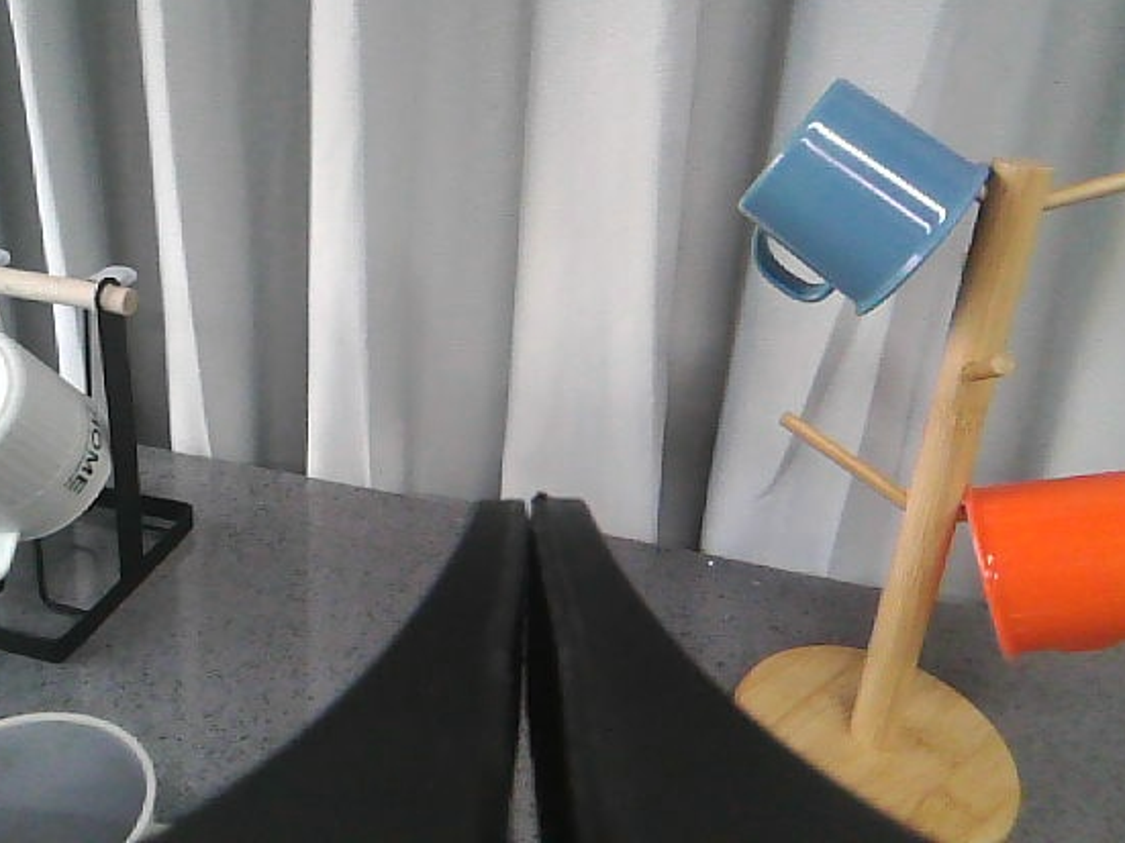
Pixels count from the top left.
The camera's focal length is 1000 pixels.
Determine whether the cup at column 860, row 194 is wider than 2.7 cm. Return a boolean. true
Say the depth of the cup at column 860, row 194. 37.2 cm
